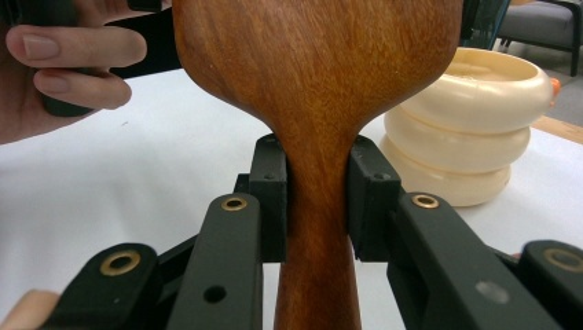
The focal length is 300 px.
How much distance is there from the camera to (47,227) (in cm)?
21.9

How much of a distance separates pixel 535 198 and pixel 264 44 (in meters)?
0.269

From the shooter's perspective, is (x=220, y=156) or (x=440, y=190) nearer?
(x=440, y=190)

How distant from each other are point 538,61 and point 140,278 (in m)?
3.794

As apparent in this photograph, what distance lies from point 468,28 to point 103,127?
4.873 ft

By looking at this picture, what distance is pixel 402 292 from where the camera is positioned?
2.80 inches

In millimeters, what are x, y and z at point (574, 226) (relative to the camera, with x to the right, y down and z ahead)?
(207, 45, 218)

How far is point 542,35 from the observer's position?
98.10 inches

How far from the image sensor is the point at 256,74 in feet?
0.285

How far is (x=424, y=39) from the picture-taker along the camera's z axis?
0.084 m

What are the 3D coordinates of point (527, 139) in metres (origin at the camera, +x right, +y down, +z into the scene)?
(0.164, -0.017, 0.206)

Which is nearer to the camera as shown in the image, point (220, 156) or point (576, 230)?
point (576, 230)

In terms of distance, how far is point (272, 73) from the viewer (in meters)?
0.086

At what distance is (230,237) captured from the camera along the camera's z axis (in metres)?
0.061

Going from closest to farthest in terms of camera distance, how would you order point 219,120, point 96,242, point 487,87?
point 487,87 < point 96,242 < point 219,120

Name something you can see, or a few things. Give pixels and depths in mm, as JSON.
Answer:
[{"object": "wooden hairbrush", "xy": [316, 76], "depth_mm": 85}]

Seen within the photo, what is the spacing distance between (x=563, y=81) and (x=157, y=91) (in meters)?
3.147

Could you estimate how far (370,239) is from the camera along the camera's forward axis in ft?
0.263
